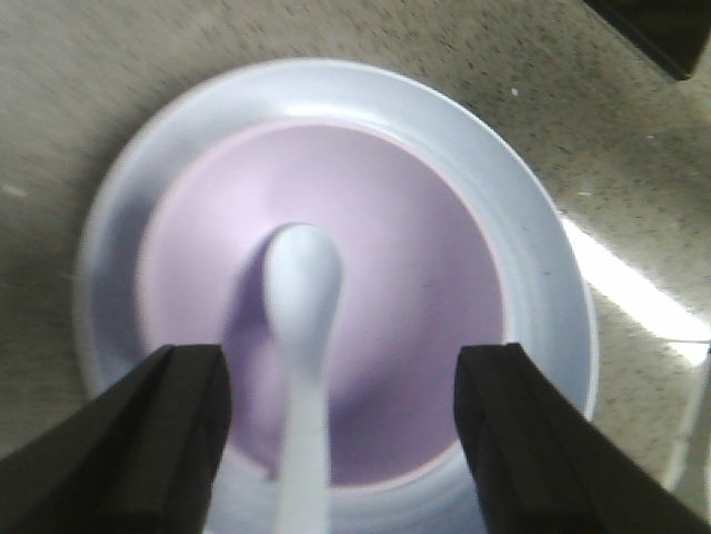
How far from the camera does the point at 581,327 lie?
0.826ft

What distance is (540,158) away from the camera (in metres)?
0.316

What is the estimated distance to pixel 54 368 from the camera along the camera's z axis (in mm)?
213

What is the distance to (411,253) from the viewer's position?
236 millimetres

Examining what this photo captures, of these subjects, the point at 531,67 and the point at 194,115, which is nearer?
the point at 194,115

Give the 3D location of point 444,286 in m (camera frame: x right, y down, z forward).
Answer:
(0.043, 0.018, 0.226)

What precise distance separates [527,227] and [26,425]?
9.01 inches

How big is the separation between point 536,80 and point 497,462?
0.300 m

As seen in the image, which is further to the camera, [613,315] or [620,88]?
[620,88]

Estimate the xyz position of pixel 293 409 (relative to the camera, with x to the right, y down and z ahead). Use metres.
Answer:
(-0.016, 0.055, 0.183)

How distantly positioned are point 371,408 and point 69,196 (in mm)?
153

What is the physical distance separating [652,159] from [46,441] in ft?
1.190

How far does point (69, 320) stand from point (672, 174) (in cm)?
34.5

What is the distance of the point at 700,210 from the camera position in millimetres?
340

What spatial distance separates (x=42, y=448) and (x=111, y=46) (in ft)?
0.753

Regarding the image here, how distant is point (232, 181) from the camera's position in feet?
0.683

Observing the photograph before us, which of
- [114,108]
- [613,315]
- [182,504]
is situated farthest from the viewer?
[613,315]

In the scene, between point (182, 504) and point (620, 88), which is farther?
point (620, 88)

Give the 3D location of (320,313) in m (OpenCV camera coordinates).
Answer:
(-0.009, 0.029, 0.229)

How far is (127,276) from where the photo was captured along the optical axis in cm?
19.2

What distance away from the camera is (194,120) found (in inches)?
8.38

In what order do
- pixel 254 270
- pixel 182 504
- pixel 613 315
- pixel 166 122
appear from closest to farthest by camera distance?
pixel 182 504
pixel 166 122
pixel 254 270
pixel 613 315

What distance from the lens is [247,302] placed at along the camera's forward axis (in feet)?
0.729
